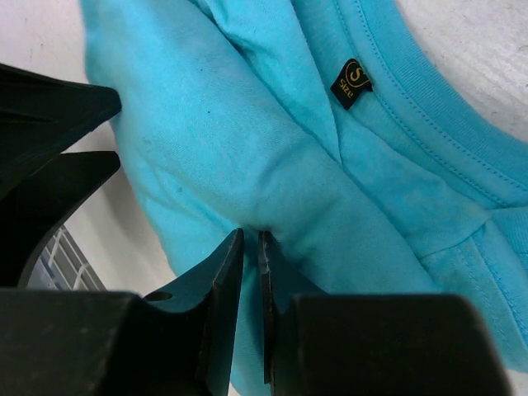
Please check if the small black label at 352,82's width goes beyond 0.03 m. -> No.
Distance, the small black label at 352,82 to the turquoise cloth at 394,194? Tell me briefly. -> Roughly 0.052 m in a straight line.
